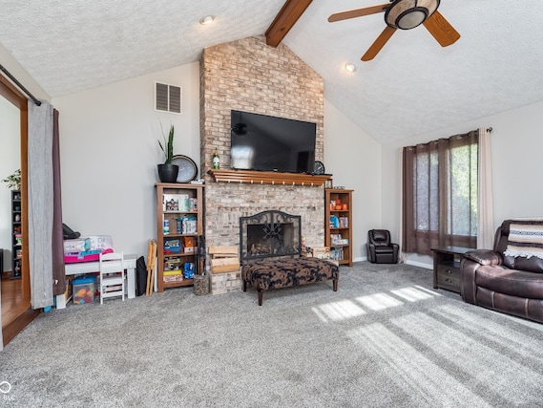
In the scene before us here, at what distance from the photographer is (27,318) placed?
272 centimetres

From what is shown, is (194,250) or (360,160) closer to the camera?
(194,250)

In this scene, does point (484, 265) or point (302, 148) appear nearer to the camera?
point (484, 265)

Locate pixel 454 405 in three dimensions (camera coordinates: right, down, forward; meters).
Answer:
(1.08, 1.18, 1.54)

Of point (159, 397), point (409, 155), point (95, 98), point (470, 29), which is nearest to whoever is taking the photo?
point (159, 397)

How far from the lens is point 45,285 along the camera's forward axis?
2.85 meters

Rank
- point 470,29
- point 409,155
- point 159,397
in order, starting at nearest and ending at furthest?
point 159,397 < point 470,29 < point 409,155

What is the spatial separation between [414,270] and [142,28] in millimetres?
5429

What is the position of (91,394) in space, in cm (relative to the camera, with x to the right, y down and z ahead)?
(-112, 118, 168)

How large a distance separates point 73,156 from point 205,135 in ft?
5.89

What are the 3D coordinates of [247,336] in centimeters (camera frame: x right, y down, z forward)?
(-21, 120, 241)

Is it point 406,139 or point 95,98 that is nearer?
point 95,98

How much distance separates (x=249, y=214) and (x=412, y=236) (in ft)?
10.9

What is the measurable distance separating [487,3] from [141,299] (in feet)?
16.8

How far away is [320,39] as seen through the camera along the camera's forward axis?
4090 millimetres

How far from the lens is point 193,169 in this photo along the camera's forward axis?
4186mm

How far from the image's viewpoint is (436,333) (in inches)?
94.3

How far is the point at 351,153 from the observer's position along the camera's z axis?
18.7 ft

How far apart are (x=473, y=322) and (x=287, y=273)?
1966 millimetres

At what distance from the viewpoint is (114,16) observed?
2.64 metres

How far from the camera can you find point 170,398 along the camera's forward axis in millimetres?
1629

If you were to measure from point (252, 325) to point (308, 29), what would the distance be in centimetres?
418

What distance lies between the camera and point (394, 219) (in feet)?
18.7
